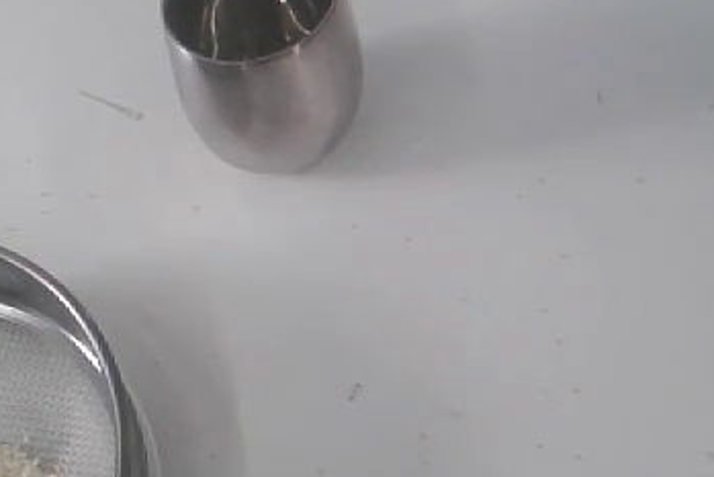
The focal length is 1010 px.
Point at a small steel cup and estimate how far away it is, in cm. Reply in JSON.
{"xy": [258, 11], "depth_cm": 40.7}
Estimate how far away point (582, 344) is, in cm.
36.9
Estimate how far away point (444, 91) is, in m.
0.432
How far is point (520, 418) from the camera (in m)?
0.361
